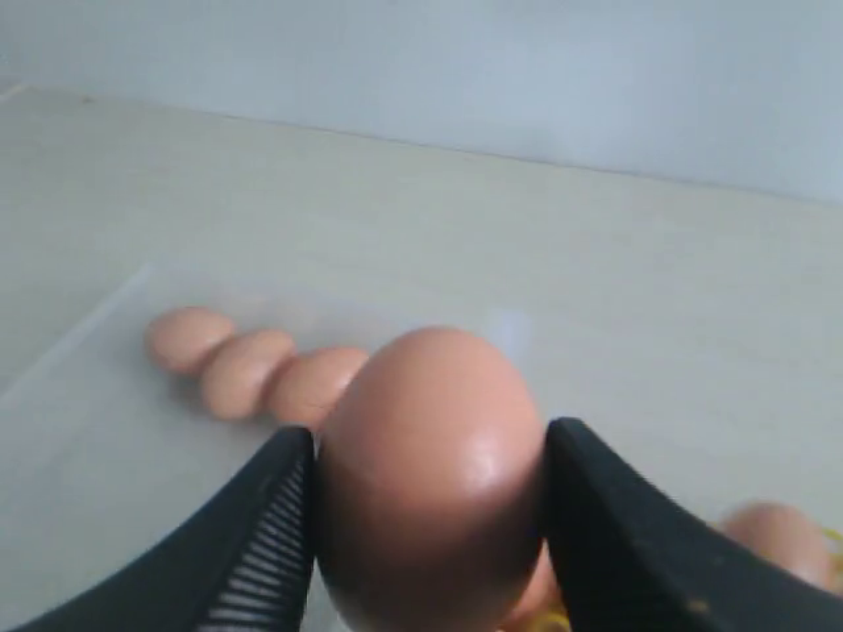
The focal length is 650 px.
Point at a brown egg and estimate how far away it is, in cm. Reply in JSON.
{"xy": [428, 540], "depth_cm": 9.1}
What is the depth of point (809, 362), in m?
0.352
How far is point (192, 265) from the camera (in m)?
0.472
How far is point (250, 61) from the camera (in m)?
0.569
